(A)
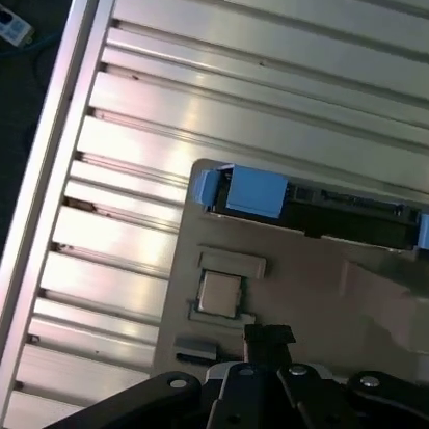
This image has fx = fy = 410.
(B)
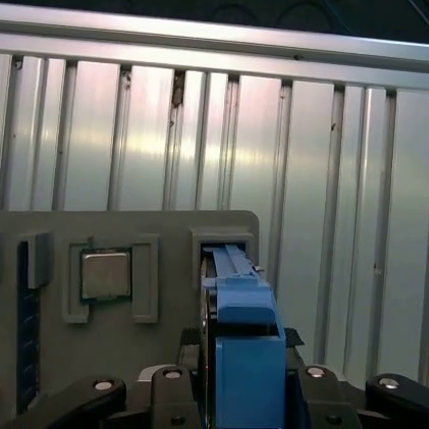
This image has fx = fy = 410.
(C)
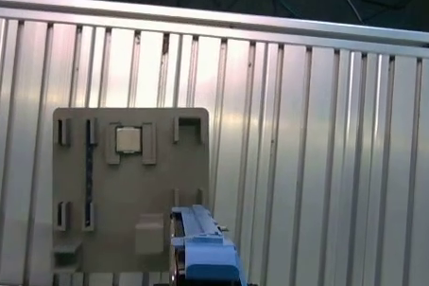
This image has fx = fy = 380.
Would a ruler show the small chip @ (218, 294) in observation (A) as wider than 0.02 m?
yes
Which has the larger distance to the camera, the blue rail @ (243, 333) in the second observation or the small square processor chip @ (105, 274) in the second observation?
Looks like the small square processor chip.
